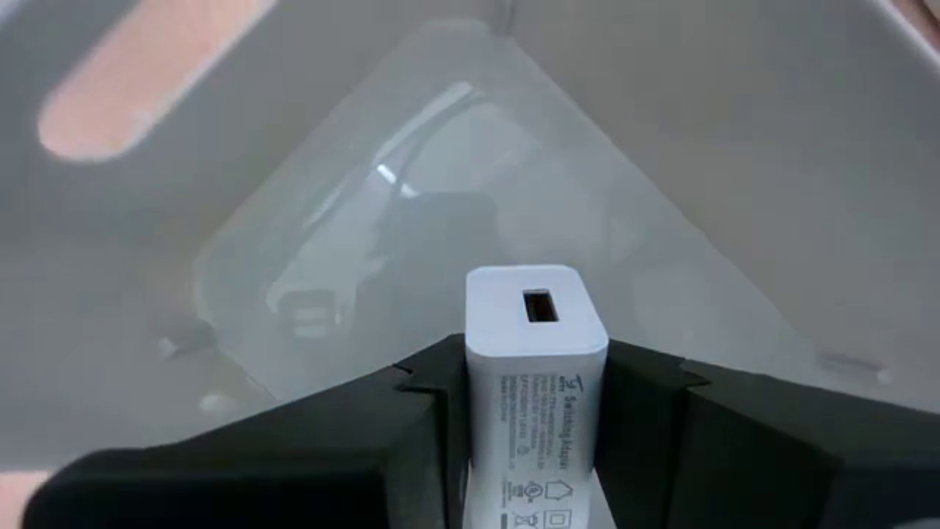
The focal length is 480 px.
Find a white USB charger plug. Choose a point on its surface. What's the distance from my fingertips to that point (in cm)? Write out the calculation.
Where the fingertips would meet: pixel (518, 352), depth ≈ 11.0 cm
White USB charger plug: pixel (536, 335), depth ≈ 8.3 cm
Ahead = object depth - fingertip depth = 8.3 - 11.0 = -2.7 cm
Right of the fingertips ≈ 0.1 cm
Down from the fingertips ≈ -0.8 cm
Total distance = sqrt(ahead^2 + right^2 + down^2) = sqrt((-2.7)^2 + 0.1^2 + (-0.8)^2) = 2.8 cm
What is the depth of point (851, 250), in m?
0.156
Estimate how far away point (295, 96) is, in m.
0.147
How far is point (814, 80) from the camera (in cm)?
15.4
